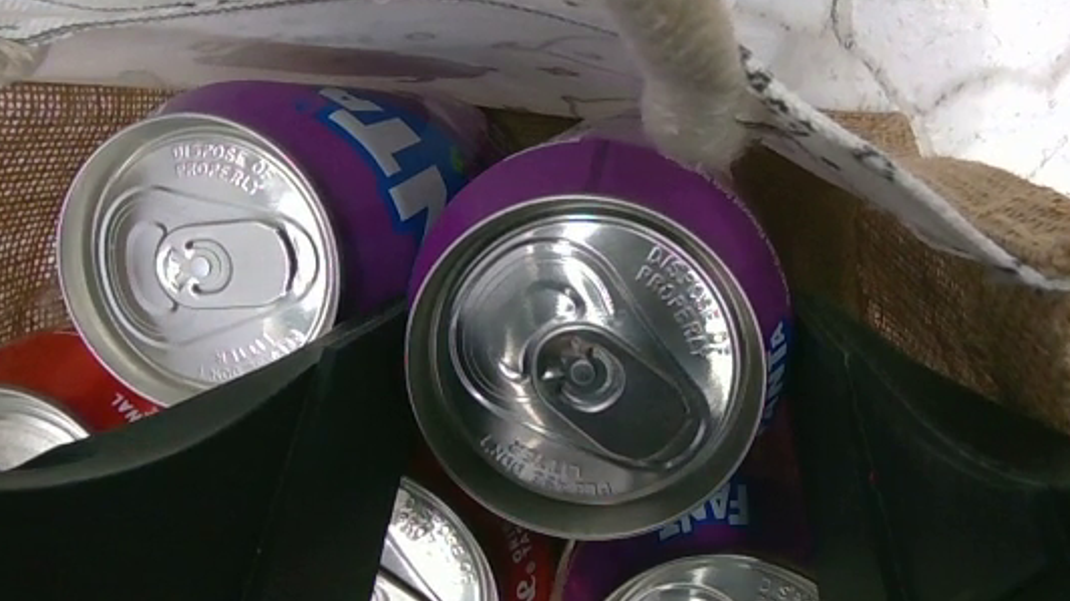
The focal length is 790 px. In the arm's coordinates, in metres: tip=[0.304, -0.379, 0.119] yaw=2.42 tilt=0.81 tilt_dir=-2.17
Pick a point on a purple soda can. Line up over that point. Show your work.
Purple soda can: at (574, 314)
Spot straight below the gripper: (602, 311)
Gap right in the image ≈ 0.002 m
Gap up in the image ≈ 0.007 m
Image right, in the arm's axes = (cos(yaw), sin(yaw)) = (cos(2.42), sin(2.42)) = (-0.751, 0.661)
Image up, in the arm's axes = (-sin(yaw), cos(yaw)) = (-0.661, -0.751)
Move = gap right * image right + gap up * image up = 0.002 * (-0.751, 0.661) + 0.007 * (-0.661, -0.751) = (-0.006, -0.004) m
New position = tip + move = (0.304, -0.379) + (-0.006, -0.004) = (0.298, -0.383) m
Length of the move = sqrt((-0.006)^2 + (-0.004)^2) = 0.007 m
Already lined up (within 0.02 m)? 0.007 < 0.02, so yes
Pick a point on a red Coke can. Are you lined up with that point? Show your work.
Red Coke can: at (443, 585)
Spot straight below the gripper: (602, 311)
Gap right in the image ≈ -0.026 m
Gap up in the image ≈ -0.047 m
Image right, in the arm's axes = (cos(yaw), sin(yaw)) = (cos(2.42), sin(2.42)) = (-0.751, 0.661)
Image up, in the arm's axes = (-sin(yaw), cos(yaw)) = (-0.661, -0.751)
Move = gap right * image right + gap up * image up = -0.026 * (-0.751, 0.661) + (-0.047) * (-0.661, -0.751) = (0.051, 0.018) m
New position = tip + move = (0.304, -0.379) + (0.051, 0.018) = (0.355, -0.361) m
Length of the move = sqrt(0.051^2 + 0.018^2) = 0.054 m
Lined up (within 0.02 m)? 0.054 >= 0.02, so no
